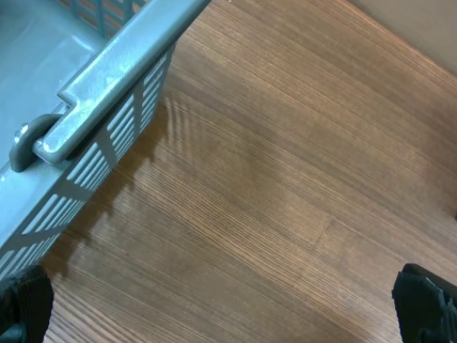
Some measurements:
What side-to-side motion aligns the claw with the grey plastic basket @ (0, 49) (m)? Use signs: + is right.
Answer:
-0.234
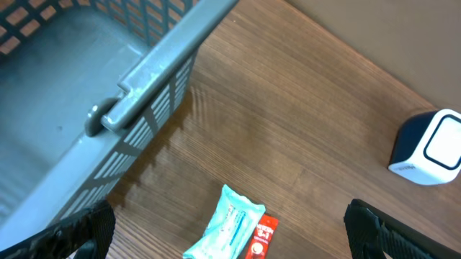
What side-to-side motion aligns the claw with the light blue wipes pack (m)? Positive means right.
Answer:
0.011
